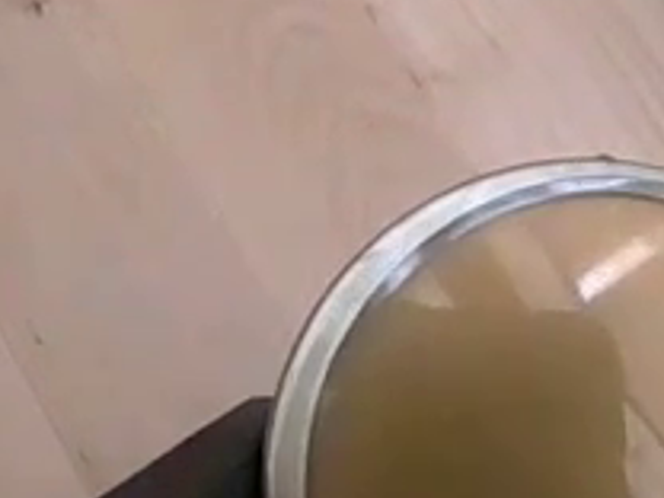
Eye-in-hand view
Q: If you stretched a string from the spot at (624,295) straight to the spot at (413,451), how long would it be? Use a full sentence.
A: The spot at (624,295) and the spot at (413,451) sit about 2 centimeters from each other.
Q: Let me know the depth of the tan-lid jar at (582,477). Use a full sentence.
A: The camera's distance to the tan-lid jar at (582,477) comes out to 8 centimeters.
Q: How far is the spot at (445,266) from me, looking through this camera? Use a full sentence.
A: Looking through the camera, the spot at (445,266) is about 9 centimeters away.
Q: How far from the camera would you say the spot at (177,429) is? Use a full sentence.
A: Looking through the camera, the spot at (177,429) is about 20 centimeters away.
